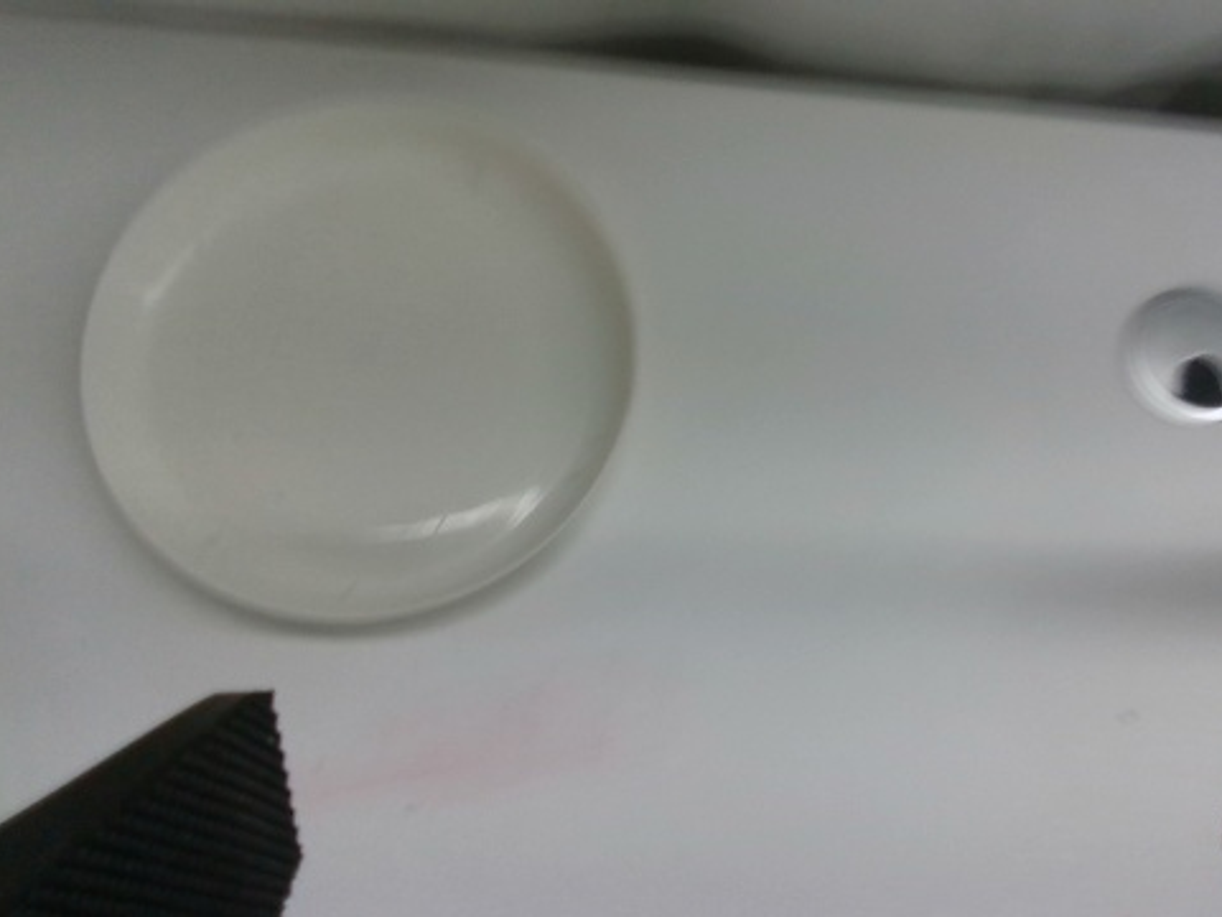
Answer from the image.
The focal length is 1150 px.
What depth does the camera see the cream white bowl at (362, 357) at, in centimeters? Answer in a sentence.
The distance between the lens and the cream white bowl at (362, 357) is 41.7 cm.
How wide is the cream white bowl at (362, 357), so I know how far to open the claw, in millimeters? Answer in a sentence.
The cream white bowl at (362, 357) has a width of 193 mm.
